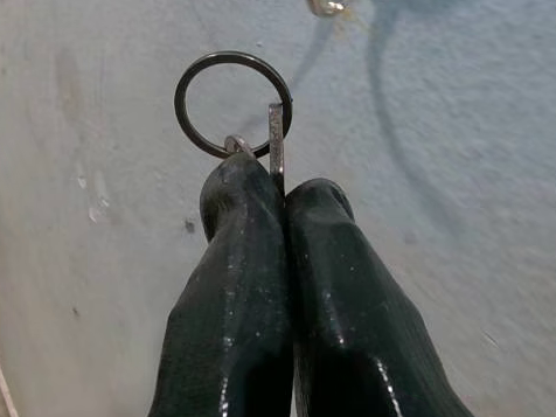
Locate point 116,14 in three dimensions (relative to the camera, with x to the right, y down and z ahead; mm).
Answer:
(-92, -110, 258)

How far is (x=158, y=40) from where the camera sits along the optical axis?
9.02 inches

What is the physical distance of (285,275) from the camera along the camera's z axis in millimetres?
70

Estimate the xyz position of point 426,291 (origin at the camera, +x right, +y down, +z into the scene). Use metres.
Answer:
(0.046, 0.025, 0.150)

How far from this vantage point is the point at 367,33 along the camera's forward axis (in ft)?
0.467

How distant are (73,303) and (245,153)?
0.389 m

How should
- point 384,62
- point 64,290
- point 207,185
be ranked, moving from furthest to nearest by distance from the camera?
point 64,290 > point 384,62 > point 207,185

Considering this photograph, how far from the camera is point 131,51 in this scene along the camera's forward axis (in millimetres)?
252

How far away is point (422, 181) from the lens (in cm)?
14.2

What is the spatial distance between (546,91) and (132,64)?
20.7 cm

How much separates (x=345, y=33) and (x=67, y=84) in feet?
0.866

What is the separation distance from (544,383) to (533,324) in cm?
1.4

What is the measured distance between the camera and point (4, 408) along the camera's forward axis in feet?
3.427

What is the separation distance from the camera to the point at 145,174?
10.35 inches

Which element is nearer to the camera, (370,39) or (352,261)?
(352,261)

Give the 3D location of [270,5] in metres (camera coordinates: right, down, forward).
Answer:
(-0.003, -0.074, 0.168)

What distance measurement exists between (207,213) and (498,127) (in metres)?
0.078

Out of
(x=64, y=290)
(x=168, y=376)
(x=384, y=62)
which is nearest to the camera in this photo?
(x=168, y=376)

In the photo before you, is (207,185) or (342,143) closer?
(207,185)

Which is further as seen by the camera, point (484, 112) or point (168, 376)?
point (484, 112)

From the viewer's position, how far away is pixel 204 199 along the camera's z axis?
98mm

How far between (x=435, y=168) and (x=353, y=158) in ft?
0.097

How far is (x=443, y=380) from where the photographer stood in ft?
0.206
